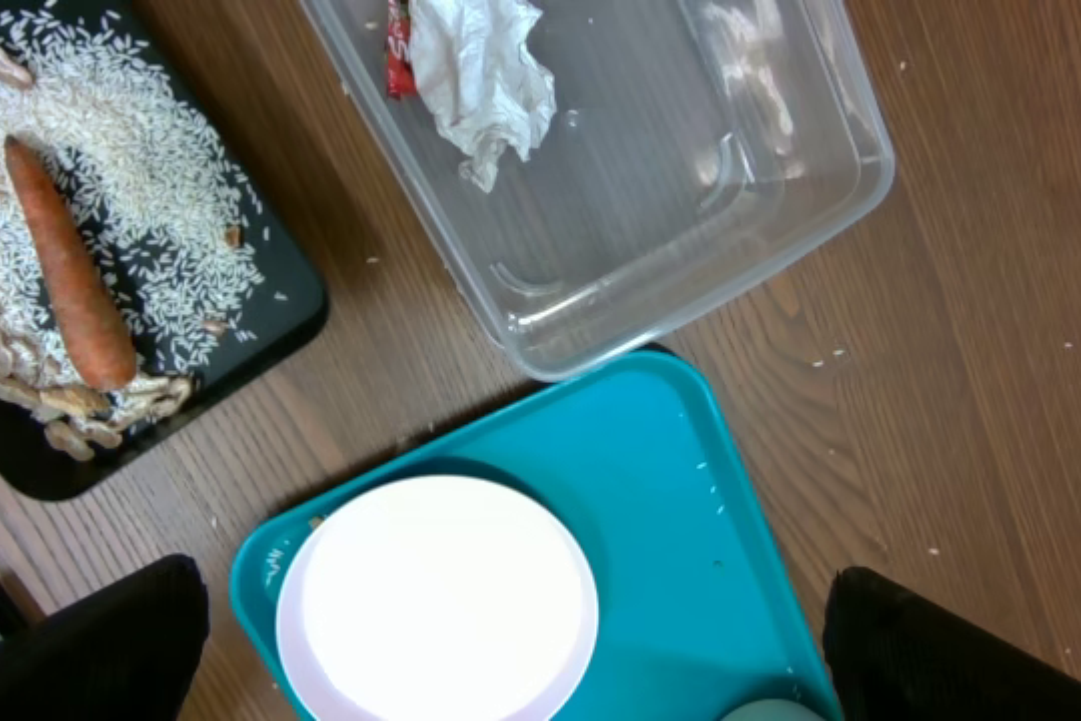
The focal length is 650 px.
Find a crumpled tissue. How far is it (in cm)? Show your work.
Pixel: (479, 71)
Edge pixels: (423, 100), (551, 78)
Apparent size = √((551 − 423)² + (100 − 78)²) = 130 px
Real size ≈ 6.2 cm
Distance = focal length × real size / apparent size = 650 × 6.2 / 130 = 31.0 cm
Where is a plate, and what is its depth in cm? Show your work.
Pixel: (439, 603)
Edge pixels: (281, 597), (597, 597)
Apparent size = 597 − 281 = 316 px
Real size ≈ 18.5 cm
Distance = focal length × real size / apparent size = 650 × 18.5 / 316 = 38.1 cm
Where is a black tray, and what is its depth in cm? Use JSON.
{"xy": [259, 301], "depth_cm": 34.8}
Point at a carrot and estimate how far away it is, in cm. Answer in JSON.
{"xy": [69, 263], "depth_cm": 31.6}
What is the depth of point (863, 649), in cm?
8.5
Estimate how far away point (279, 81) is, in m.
0.333
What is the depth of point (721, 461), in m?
0.394
